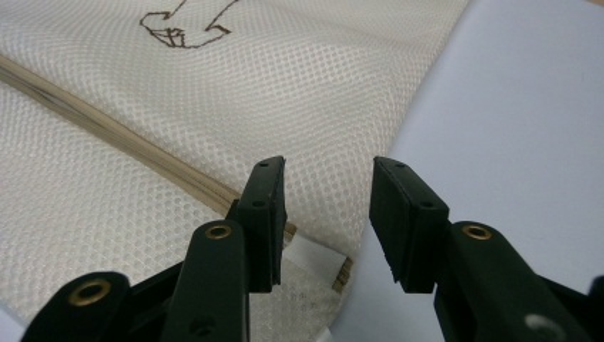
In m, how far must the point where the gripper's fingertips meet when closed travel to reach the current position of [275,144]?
0.042

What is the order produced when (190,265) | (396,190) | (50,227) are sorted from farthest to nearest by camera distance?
(50,227) → (396,190) → (190,265)

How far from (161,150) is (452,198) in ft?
0.491

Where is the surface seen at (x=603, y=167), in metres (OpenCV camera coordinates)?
(0.186, -0.002, 0.190)

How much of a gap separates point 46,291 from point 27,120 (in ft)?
0.328

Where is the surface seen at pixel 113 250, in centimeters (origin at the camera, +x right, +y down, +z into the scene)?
(-6.9, 2.9, 11.2)

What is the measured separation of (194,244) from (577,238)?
196 mm

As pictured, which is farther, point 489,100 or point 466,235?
point 489,100

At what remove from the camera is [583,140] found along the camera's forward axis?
201 mm

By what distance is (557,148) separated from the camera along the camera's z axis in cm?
19.5

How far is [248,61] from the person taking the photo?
18.4cm

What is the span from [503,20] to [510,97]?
9.7cm

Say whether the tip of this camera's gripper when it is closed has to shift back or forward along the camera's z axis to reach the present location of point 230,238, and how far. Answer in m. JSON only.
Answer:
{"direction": "back", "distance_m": 0.046}

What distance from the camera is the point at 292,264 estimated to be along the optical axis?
110 millimetres

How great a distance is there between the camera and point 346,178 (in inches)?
5.03

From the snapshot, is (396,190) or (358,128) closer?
(396,190)

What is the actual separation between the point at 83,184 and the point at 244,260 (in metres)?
0.112

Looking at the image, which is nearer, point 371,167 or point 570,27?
point 371,167

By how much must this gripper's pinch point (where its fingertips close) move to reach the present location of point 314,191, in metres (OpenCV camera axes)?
(-0.004, 0.002, 0.011)

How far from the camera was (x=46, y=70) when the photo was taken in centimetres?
15.9

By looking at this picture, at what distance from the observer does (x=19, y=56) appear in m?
0.163

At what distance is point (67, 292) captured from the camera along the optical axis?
56mm

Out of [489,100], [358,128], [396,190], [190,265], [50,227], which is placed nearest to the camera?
[190,265]

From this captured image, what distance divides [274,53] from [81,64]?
0.335ft

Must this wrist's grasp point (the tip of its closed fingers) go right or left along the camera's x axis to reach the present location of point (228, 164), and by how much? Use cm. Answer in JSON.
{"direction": "left", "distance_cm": 3.9}

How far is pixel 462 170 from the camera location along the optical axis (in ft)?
0.584

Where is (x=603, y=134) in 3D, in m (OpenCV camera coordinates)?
(0.201, -0.024, 0.205)
